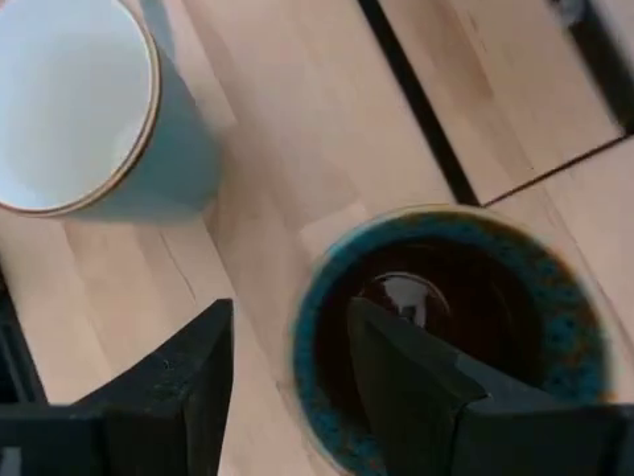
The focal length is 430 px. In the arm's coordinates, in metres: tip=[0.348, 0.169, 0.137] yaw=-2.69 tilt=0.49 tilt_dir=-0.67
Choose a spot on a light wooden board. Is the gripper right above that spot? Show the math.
Light wooden board: pixel (518, 105)
Where the gripper would land: (330, 290)
Offset right in the image ≈ 0.106 m
Offset up in the image ≈ 0.104 m
Image right, in the arm's axes = (cos(yaw), sin(yaw)) = (cos(-2.69), sin(-2.69)) = (-0.900, -0.436)
Image up, in the arm's axes = (-sin(yaw), cos(yaw)) = (0.436, -0.900)
Move = offset right × image right + offset up × image up = 0.106 × (-0.900, -0.436) + 0.104 × (0.436, -0.900) = (-0.050, -0.140) m
New position = tip + move = (0.348, 0.169) + (-0.050, -0.140) = (0.298, 0.029) m
Length of the move = √((-0.050)² + (-0.140)²) = 0.149 m
Lined up (within 0.02 m)? 0.149 ≥ 0.02, so no
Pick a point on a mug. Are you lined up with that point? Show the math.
Mug: pixel (81, 140)
Where the gripper would land: (330, 290)
Offset right in the image ≈ -0.084 m
Offset up in the image ≈ 0.058 m
Image right, in the arm's axes = (cos(yaw), sin(yaw)) = (cos(-2.69), sin(-2.69)) = (-0.900, -0.436)
Image up, in the arm's axes = (-sin(yaw), cos(yaw)) = (0.436, -0.900)
Move = offset right × image right + offset up × image up = -0.084 × (-0.900, -0.436) + 0.058 × (0.436, -0.900) = (0.101, -0.016) m
New position = tip + move = (0.348, 0.169) + (0.101, -0.016) = (0.449, 0.153) m
Length of the move = √(0.101² + (-0.016)²) = 0.102 m
Lined up (within 0.02 m)? 0.102 ≥ 0.02, so no
